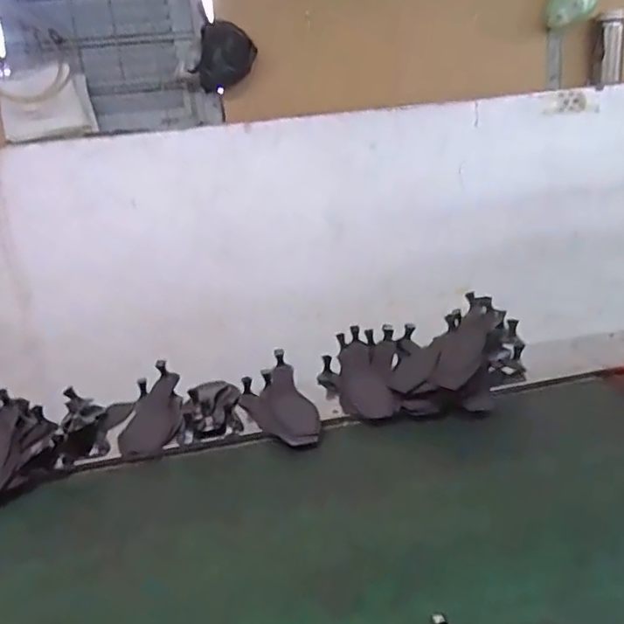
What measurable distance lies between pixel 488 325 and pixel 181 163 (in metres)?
1.114

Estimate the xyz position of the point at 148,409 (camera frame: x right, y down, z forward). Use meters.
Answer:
(-0.320, 0.191, 1.133)

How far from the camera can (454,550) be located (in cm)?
70.7

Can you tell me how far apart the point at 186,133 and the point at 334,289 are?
27.70 inches

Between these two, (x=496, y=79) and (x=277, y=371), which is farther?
(x=496, y=79)

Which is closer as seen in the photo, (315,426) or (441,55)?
(315,426)

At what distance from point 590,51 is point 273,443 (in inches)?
72.24

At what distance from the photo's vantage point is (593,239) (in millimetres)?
2109

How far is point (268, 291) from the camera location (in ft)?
6.575

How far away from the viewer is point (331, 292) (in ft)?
6.636

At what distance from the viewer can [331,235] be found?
6.493 feet

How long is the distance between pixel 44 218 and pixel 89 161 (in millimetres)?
224

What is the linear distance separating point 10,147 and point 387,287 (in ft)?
4.104

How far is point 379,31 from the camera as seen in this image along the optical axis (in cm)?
202.1

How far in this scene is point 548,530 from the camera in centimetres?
71.5

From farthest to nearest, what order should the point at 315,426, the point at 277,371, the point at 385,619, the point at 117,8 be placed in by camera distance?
the point at 117,8, the point at 277,371, the point at 315,426, the point at 385,619

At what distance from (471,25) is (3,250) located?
172.8cm

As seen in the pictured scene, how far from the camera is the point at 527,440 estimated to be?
0.928m

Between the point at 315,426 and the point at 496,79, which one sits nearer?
the point at 315,426

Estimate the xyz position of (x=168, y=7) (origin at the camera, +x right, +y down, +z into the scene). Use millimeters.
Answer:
(-446, -945, 1798)

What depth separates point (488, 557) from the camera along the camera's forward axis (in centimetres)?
68.9

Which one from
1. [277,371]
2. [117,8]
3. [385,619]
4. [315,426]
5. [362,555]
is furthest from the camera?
[117,8]

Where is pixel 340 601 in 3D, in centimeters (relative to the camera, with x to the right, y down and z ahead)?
(3.3, 33.4, 66.7)
